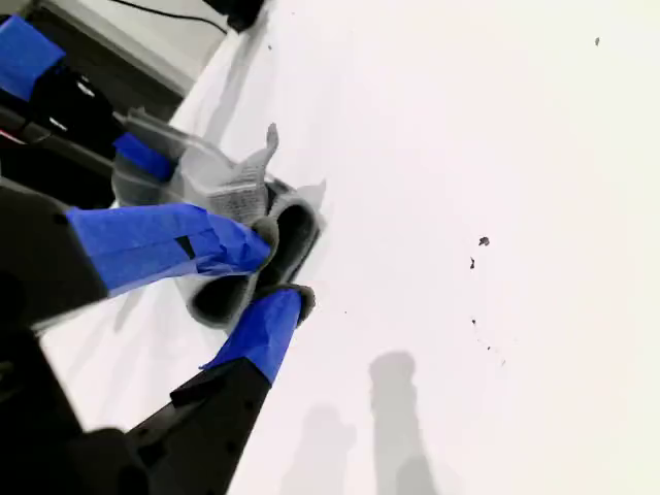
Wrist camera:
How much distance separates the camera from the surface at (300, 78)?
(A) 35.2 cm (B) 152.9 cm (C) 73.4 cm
A
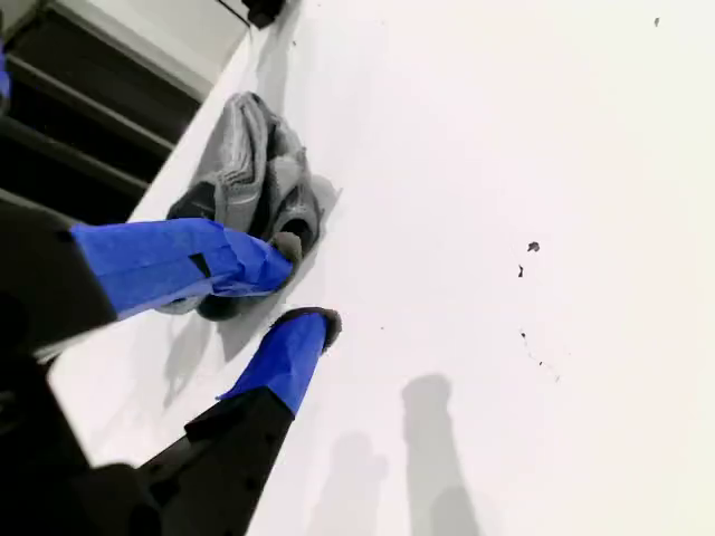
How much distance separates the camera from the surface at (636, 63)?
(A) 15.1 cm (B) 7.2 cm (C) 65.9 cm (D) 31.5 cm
A
